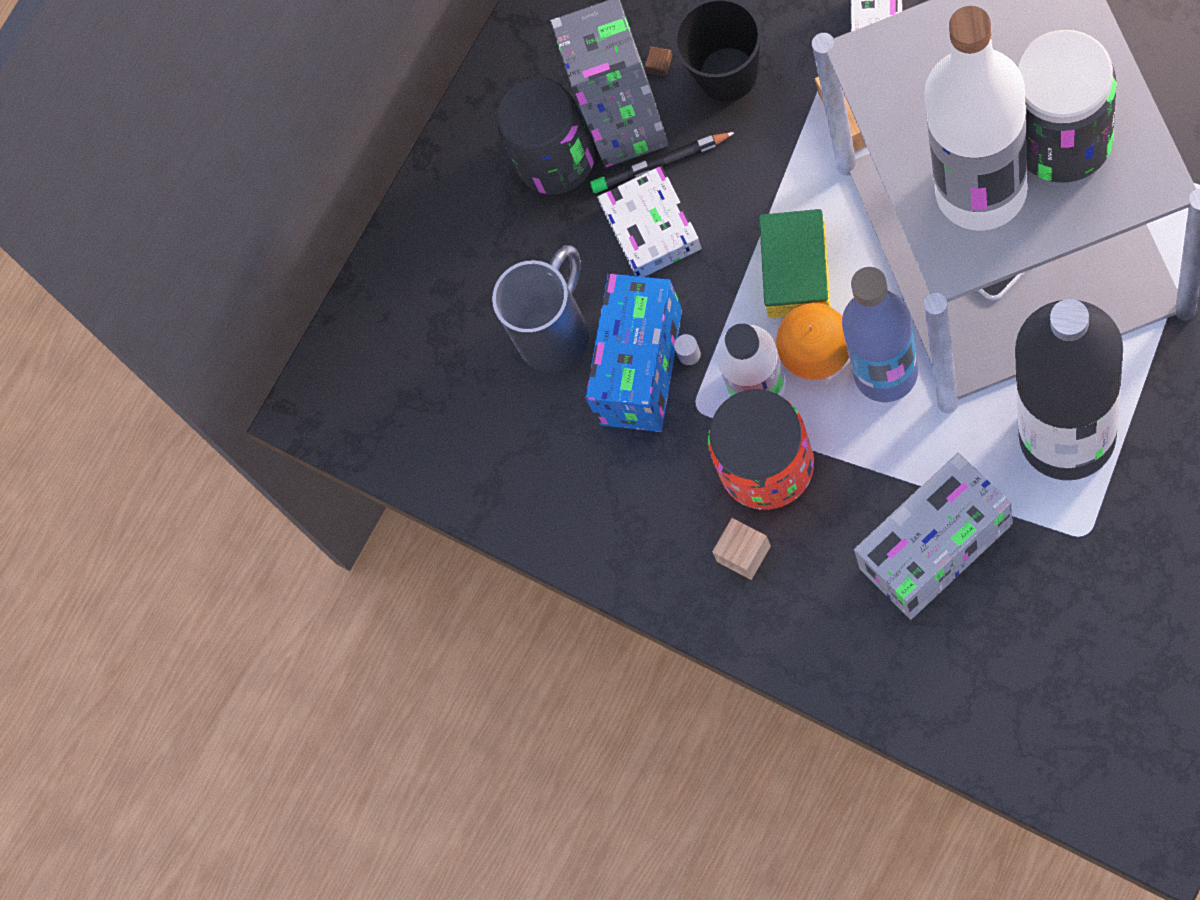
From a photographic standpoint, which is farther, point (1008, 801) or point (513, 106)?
point (513, 106)

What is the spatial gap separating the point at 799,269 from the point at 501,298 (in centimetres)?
27.8

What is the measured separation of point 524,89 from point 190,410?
457mm

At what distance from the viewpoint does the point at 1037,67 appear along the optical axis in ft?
6.532

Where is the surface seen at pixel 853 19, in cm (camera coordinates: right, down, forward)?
(24.1, -40.9, 240.5)

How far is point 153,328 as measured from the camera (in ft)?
7.667

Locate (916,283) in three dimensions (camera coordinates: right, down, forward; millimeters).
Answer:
(295, -155, 2365)

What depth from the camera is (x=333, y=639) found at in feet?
9.934

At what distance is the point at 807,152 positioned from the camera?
95.72 inches

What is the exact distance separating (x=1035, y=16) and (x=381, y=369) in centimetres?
71.2

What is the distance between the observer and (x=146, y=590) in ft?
10.129

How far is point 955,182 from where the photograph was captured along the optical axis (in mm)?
2015

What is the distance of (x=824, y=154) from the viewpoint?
242.8 centimetres

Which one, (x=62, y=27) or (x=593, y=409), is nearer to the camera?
(x=62, y=27)

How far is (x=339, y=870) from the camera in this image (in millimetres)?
2943

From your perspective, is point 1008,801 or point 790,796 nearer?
point 1008,801

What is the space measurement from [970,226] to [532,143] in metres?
0.466
